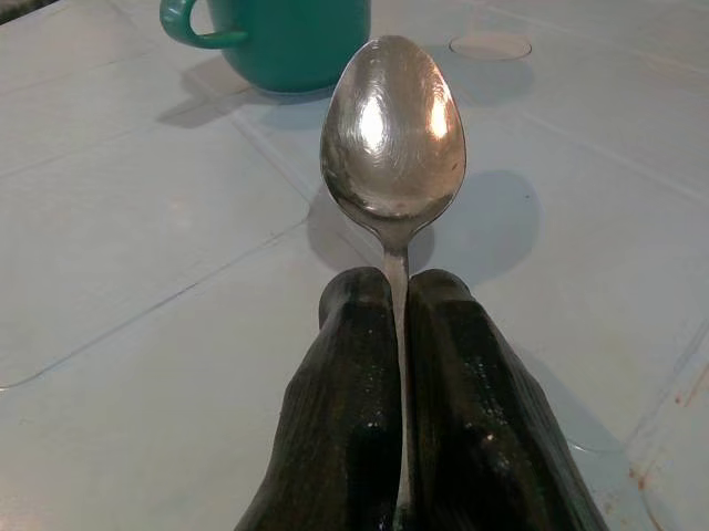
Along the camera's viewing axis, pixel <519, 290> is 12.4 centimetres out.
The distance from the camera to pixel <270, 183> is 16.9 centimetres.
Measured in 3D, the distance from pixel <599, 120> to pixel <270, 183> is 14.5 centimetres.
The segment joining pixel <555, 60> and pixel <519, 290> has a length of 18.1 centimetres.
Pixel <568, 413> is at a depth of 10.0 centimetres.
The depth of pixel <599, 120> minus the depth of pixel <61, 388> comes out to 8.5 centimetres.
Pixel <555, 60> appears at a camera distance of 24.5 centimetres.
The depth of pixel <113, 30> is 32.2 centimetres.
